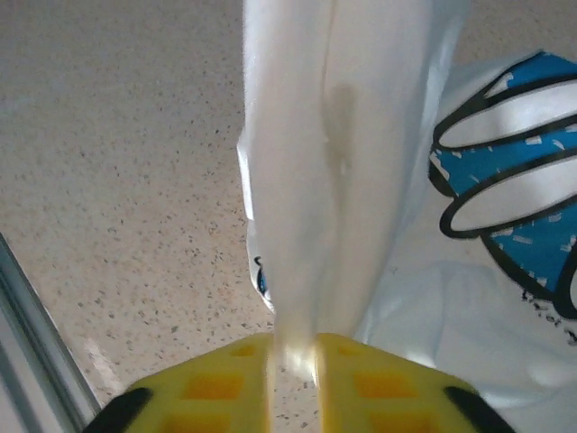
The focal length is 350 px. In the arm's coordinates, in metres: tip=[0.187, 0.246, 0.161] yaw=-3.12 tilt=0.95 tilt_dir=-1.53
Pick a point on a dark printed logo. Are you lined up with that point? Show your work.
Dark printed logo: at (503, 151)
Going straight down, the gripper lands at: (299, 383)
Offset right in the image: about 0.117 m
Offset up in the image: about 0.114 m
Image right, in the arm's axes = (cos(yaw), sin(yaw)) = (cos(-3.12), sin(-3.12)) = (-1.000, -0.022)
Image up, in the arm's axes = (-sin(yaw), cos(yaw)) = (0.022, -1.000)
Move = offset right * image right + offset up * image up = 0.117 * (-1.000, -0.022) + 0.114 * (0.022, -1.000) = (-0.114, -0.117) m
Target = tip + move = (0.187, 0.246) + (-0.114, -0.117) = (0.073, 0.129) m
Distance to move = sqrt((-0.114)^2 + (-0.117)^2) = 0.163 m
Lined up (within 0.02 m)? 0.163 >= 0.02, so no
